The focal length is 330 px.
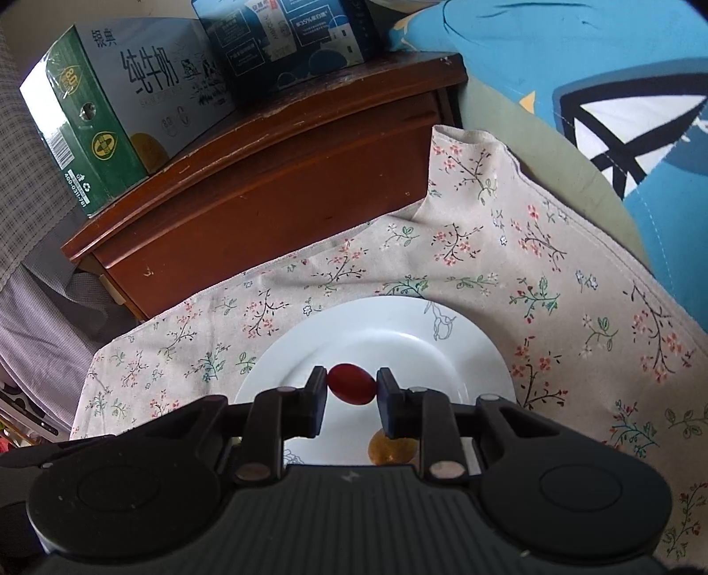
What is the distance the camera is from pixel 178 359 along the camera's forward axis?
1.066 feet

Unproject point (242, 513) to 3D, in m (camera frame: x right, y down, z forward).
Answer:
(-0.018, 0.036, 0.044)

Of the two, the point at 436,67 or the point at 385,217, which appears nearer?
the point at 436,67

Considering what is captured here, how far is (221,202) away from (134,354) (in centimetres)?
23.8

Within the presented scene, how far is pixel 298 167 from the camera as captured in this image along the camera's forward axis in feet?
0.981

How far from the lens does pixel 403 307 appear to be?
25.7 centimetres

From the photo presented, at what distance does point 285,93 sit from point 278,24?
14.1 centimetres

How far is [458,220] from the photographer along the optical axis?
0.315 m

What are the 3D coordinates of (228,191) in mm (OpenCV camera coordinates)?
(-120, -106, 302)

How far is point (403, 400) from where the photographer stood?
0.332 ft

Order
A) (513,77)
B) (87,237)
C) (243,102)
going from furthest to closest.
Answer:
1. (243,102)
2. (87,237)
3. (513,77)

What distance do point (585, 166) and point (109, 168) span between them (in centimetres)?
39.2

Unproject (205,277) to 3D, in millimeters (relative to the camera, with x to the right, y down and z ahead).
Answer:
(-173, -24, 370)

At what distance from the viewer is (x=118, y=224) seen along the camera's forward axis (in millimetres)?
284

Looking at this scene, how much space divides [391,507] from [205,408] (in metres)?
0.059

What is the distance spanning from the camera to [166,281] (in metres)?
0.364

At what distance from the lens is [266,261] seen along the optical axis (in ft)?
1.214

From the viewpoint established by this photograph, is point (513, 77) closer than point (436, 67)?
Yes

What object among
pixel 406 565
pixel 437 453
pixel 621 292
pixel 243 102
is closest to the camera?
pixel 406 565

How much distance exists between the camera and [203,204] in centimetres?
30.6

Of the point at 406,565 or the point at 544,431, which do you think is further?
the point at 544,431

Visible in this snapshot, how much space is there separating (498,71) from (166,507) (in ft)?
0.911

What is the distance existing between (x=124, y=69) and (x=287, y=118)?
199 millimetres
